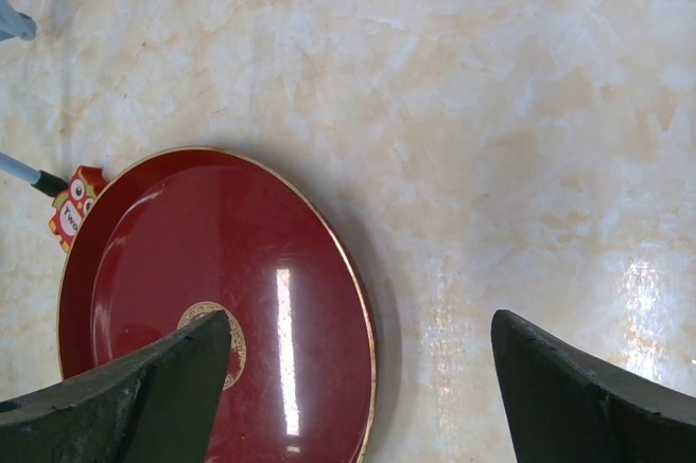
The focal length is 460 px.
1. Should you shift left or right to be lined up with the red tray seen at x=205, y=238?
Left, as far as I can tell.
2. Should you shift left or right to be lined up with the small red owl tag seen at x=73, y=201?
Left, as far as I can tell.
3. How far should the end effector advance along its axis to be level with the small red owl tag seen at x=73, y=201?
Around 21.1 centimeters to go.
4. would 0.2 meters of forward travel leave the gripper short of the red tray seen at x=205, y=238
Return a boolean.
False
